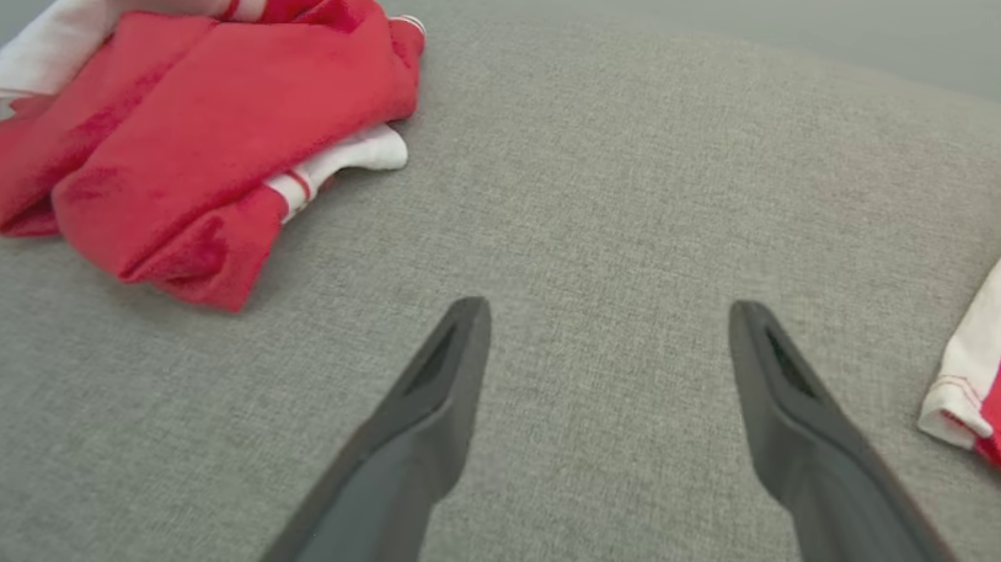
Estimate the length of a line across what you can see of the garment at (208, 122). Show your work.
Real size ≈ 12.3 cm
Edges: (7, 44), (332, 170)
Size in the image = sqrt((332 - 7)^2 + (170 - 44)^2) = 349 px
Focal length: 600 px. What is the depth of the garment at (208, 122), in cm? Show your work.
Distance from the camera = focal length * real size / size in the image = 600 * 12.3 / 349 = 21.1 cm
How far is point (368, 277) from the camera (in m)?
0.20
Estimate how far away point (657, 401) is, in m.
0.18
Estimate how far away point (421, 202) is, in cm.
23.1
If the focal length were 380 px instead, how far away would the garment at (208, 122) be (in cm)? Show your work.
Distance from the camera = focal length * real size / size in the image = 380 * 12.3 / 349 = 13.4 cm
